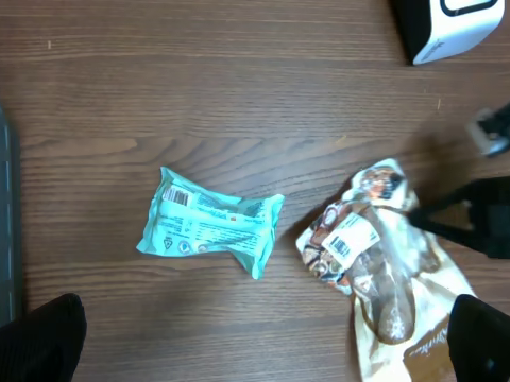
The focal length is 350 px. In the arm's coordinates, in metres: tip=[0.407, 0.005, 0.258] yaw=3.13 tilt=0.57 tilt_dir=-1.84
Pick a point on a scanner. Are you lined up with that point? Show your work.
Scanner: at (448, 24)
Where the gripper would land: (220, 251)
Error right in the picture ≈ 0.226 m
Error up in the picture ≈ 0.229 m
Picture right, in the arm's axes = (cos(yaw), sin(yaw)) = (cos(3.13), sin(3.13)) = (-1.000, 0.012)
Picture up, in the arm's axes = (-sin(yaw), cos(yaw)) = (-0.012, -1.000)
Move = error right * picture right + error up * picture up = 0.226 * (-1.000, 0.012) + 0.229 * (-0.012, -1.000) = (-0.229, -0.226) m
Target = tip + move = (0.407, 0.005) + (-0.229, -0.226) = (0.178, -0.221) m
Distance to move = sqrt((-0.229)^2 + (-0.226)^2) = 0.322 m
Lined up (within 0.02 m)? 0.322 >= 0.02, so no
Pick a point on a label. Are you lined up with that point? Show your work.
Label: at (346, 236)
Where the gripper would land: (220, 251)
Error right in the picture ≈ 0.130 m
Error up in the picture ≈ 0.014 m
Picture right, in the arm's axes = (cos(yaw), sin(yaw)) = (cos(3.13), sin(3.13)) = (-1.000, 0.012)
Picture up, in the arm's axes = (-sin(yaw), cos(yaw)) = (-0.012, -1.000)
Move = error right * picture right + error up * picture up = 0.130 * (-1.000, 0.012) + 0.014 * (-0.012, -1.000) = (-0.130, -0.012) m
Target = tip + move = (0.407, 0.005) + (-0.130, -0.012) = (0.277, -0.007) m
Distance to move = sqrt((-0.130)^2 + (-0.012)^2) = 0.131 m
Lined up (within 0.02 m)? 0.131 >= 0.02, so no
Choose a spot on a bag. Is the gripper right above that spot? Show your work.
Bag: at (377, 255)
Where the gripper would land: (220, 251)
Error right in the picture ≈ 0.168 m
Error up in the picture ≈ -0.007 m
Picture right, in the arm's axes = (cos(yaw), sin(yaw)) = (cos(3.13), sin(3.13)) = (-1.000, 0.012)
Picture up, in the arm's axes = (-sin(yaw), cos(yaw)) = (-0.012, -1.000)
Move = error right * picture right + error up * picture up = 0.168 * (-1.000, 0.012) + (-0.007) * (-0.012, -1.000) = (-0.168, 0.009) m
Target = tip + move = (0.407, 0.005) + (-0.168, 0.009) = (0.239, 0.014) m
Distance to move = sqrt((-0.168)^2 + 0.009^2) = 0.168 m
Lined up (within 0.02 m)? 0.168 >= 0.02, so no
